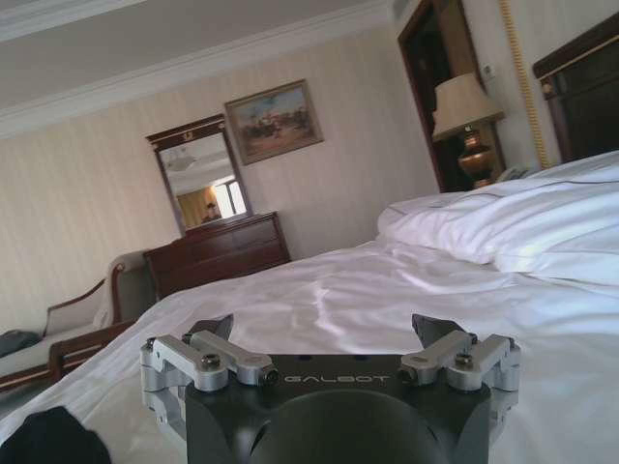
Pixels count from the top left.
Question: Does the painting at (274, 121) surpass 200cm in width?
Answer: No

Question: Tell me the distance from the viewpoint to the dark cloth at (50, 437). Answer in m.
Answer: 0.382m

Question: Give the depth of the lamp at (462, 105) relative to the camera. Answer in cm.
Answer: 223.7cm

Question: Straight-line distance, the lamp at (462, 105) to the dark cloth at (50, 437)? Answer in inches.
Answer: 94.9in

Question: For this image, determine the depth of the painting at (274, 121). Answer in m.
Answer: 3.505m

